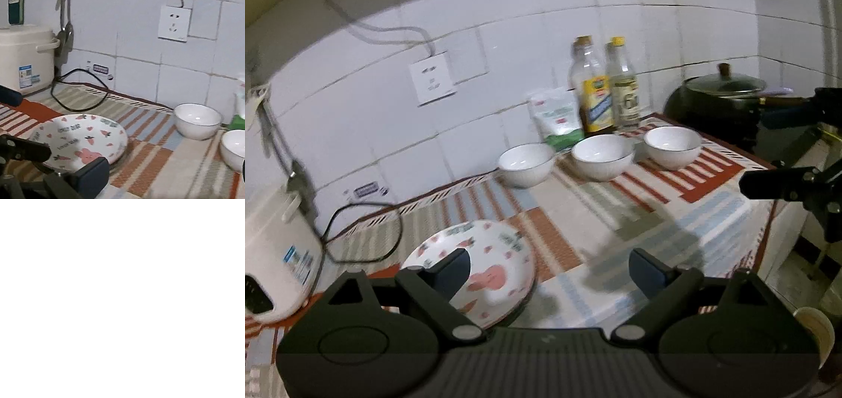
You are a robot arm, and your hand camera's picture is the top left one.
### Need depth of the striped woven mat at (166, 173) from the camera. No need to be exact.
From the lens, the striped woven mat at (166, 173) is about 18 inches away.

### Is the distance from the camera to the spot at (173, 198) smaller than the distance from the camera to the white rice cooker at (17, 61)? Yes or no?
Yes.

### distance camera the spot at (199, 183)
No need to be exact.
From the viewpoint of this photo, the spot at (199, 183) is 17 inches away.

